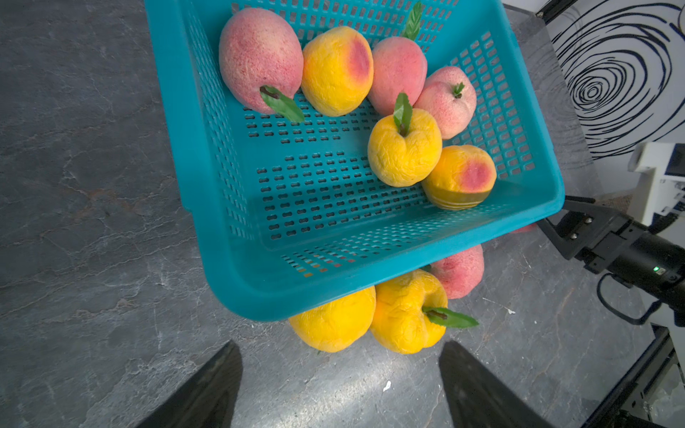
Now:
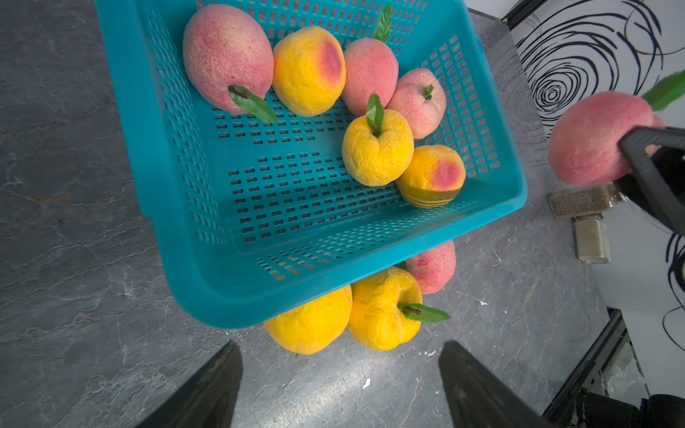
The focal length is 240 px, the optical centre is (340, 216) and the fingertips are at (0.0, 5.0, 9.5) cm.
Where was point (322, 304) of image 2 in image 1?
[347, 303]
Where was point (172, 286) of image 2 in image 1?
[208, 278]
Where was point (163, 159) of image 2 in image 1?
[203, 156]
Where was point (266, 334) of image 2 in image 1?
[290, 329]
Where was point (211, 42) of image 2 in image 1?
[246, 44]
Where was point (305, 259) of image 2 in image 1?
[331, 257]
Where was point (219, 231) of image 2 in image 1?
[248, 227]
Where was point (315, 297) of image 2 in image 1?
[341, 295]
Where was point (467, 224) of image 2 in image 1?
[497, 227]
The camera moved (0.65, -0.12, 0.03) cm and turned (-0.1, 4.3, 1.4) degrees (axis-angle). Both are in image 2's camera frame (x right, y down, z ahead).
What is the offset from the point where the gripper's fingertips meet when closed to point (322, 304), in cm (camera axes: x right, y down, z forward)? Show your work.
In image 1: (347, 303)
Lens distortion: small
With the camera's turn undone = (347, 303) rotated by (0.1, -4.3, -1.4) degrees = (331, 303)
Disparity in x = 331 - 322 = 9 px, too small to triangulate
Depth by eye: about 17.6 cm
Right of the camera: about -1.3 cm
Down from the camera: about 6.0 cm
Offset = (right, down, depth) - fingertips = (-1.3, 6.0, 17.6) - (0.0, 5.0, 9.5) = (-1.3, 1.0, 8.1) cm
Would closing now pinch that exact spot? no
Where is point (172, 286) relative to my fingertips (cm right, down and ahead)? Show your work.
In image 1: (208, 278)
Lens distortion: small, but non-square pixels can throw off triangulation
Depth by eye: about 11.2 cm
Right of the camera: about -7.9 cm
Down from the camera: about 3.1 cm
Offset = (right, down, depth) - fingertips = (-7.9, 3.1, 11.2) - (0.0, 5.0, 9.5) = (-7.9, -1.9, 1.7) cm
Would closing now pinch that exact spot? no
